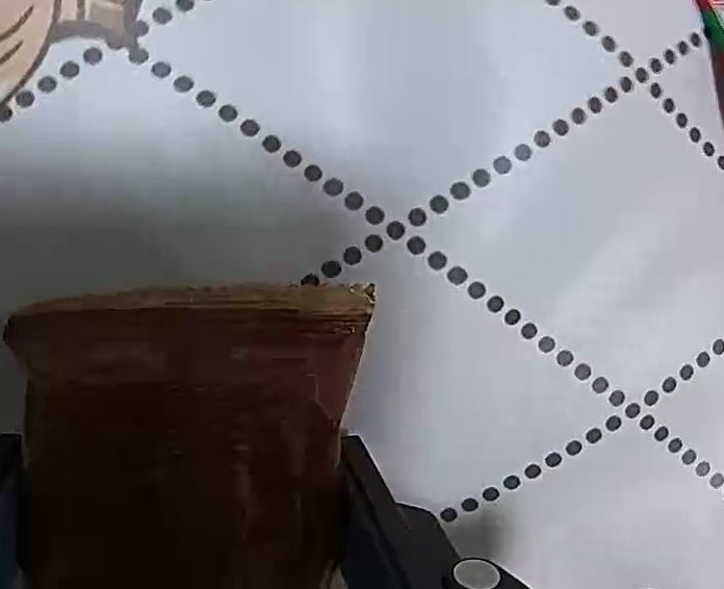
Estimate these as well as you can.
### does point column 4, row 100 sit closer to the lens than point column 605, row 227 does
Answer in JSON.
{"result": true}

### Length of the straight line joining point column 263, row 350 and point column 605, row 227, in cm? Answer in JSON.
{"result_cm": 6.6}

### how about point column 670, row 182, is it farther than 5.6 centimetres from the camera
Answer in JSON.
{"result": true}

### Say the depth of point column 579, row 231. (in cm) Answer in JSON.
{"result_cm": 11.1}

### How far is point column 263, row 350 from me, looking through this camera, in cm? Answer in JSON.
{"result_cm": 9.8}

